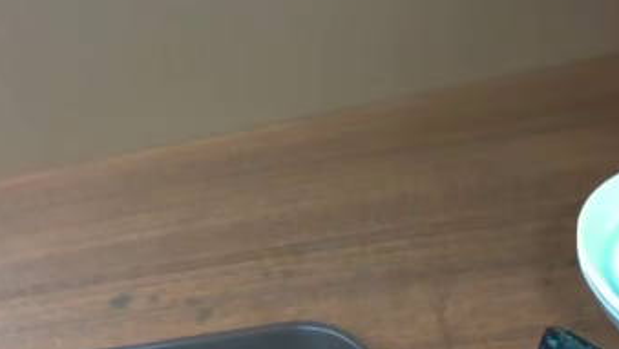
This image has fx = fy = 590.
Operator: Please tell me the depth of the surface at (375, 306) as seen from the camera. Report lengths in cm.
Robot: roughly 36.9 cm
Operator: How far does the surface at (572, 41) sit from the surface at (346, 169)? Report lengths in cm.
Robot: roughly 27.9 cm
Operator: Find the depth of the surface at (406, 196). Report lengths in cm.
Robot: roughly 46.4 cm
Operator: which is nearer, the surface at (249, 94) or the surface at (346, 169)
Robot: the surface at (346, 169)
Operator: The surface at (486, 103) — depth? Report lengths in cm.
Robot: roughly 57.4 cm
Operator: which of the surface at (395, 340) and the surface at (572, 41) does the camera see from farther away
Robot: the surface at (572, 41)
Operator: How far is it from the surface at (395, 340) over to the surface at (486, 103)? Report lengths in cm.
Robot: roughly 30.6 cm
Operator: Estimate the distance that separates the surface at (406, 196) and the surface at (375, 306). Report lengths in cm.
Robot: roughly 11.8 cm
